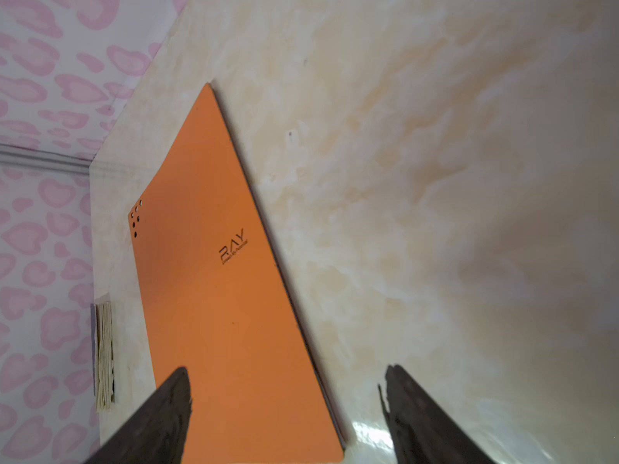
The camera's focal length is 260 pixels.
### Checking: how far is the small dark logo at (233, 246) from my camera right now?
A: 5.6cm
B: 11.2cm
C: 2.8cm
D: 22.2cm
D

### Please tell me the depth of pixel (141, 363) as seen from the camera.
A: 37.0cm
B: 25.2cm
A

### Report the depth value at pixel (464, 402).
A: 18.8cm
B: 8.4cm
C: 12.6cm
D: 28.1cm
C

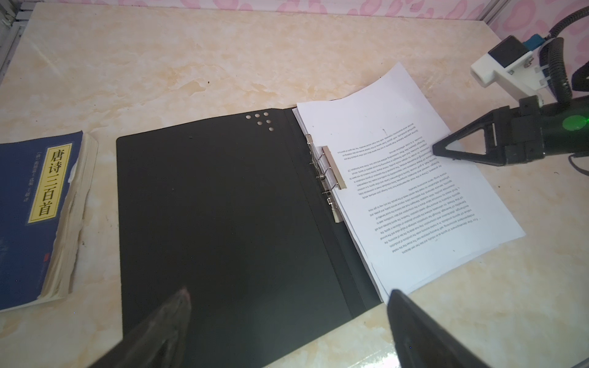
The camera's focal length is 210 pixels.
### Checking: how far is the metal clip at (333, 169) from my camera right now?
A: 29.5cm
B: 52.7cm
A

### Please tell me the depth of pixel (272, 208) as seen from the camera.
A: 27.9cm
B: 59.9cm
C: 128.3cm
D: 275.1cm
A

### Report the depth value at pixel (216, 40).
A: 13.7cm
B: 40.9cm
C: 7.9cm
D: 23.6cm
B

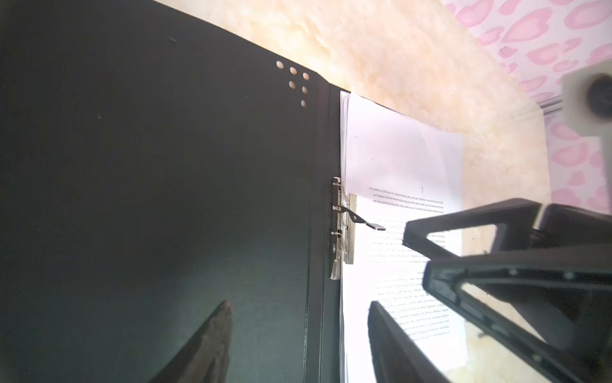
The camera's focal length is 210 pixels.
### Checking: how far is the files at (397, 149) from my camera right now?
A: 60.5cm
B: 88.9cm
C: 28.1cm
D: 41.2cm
C

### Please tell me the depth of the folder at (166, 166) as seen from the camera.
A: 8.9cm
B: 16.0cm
B

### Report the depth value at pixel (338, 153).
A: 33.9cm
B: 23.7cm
B

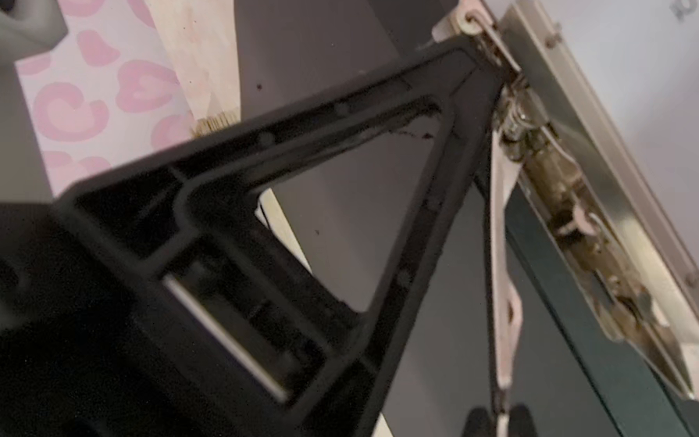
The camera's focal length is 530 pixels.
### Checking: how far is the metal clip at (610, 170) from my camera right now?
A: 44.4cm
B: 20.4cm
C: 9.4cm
C

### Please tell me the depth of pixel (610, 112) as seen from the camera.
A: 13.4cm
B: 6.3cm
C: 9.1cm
C

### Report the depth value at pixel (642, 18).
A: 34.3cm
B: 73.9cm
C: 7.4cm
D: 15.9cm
C

